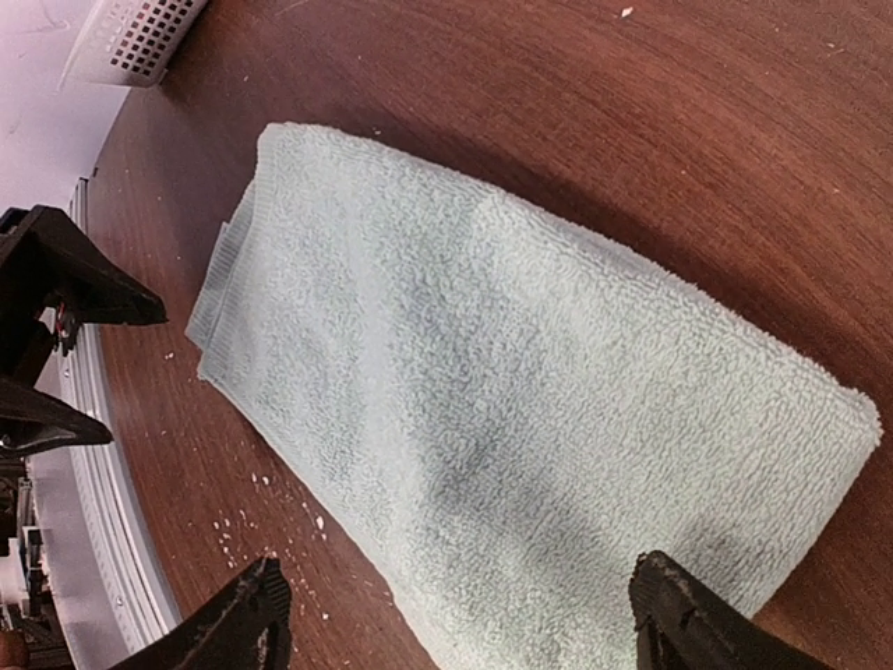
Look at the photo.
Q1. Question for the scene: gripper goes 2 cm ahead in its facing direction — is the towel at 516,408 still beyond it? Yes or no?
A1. Yes

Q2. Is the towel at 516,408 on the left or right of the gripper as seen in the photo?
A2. Should be right.

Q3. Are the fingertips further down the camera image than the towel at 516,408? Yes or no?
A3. Yes.

